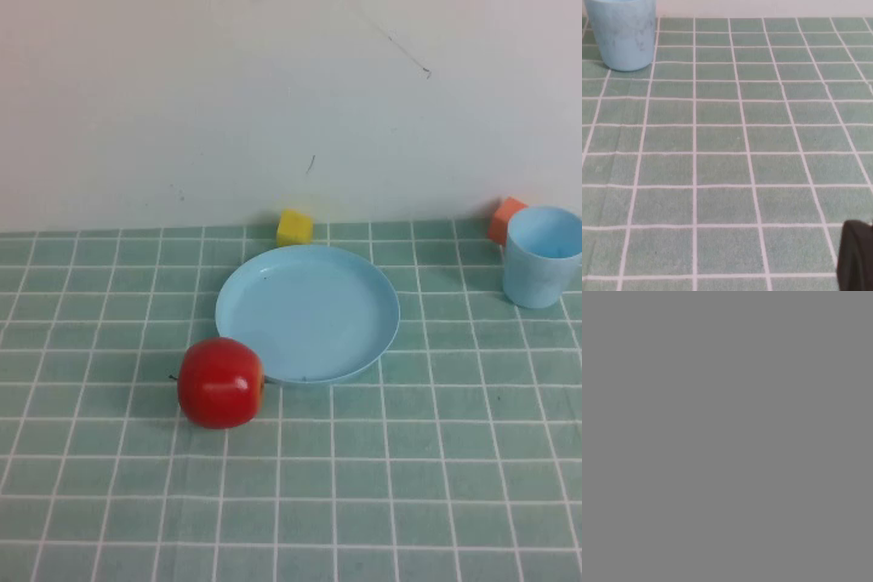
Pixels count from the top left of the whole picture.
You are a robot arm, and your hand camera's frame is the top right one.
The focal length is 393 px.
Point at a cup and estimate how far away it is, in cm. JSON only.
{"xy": [621, 22], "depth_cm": 40.9}
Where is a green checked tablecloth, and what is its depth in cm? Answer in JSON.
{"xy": [720, 160], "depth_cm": 35.0}
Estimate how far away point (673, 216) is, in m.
0.30
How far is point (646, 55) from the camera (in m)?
0.46
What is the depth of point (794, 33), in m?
0.54
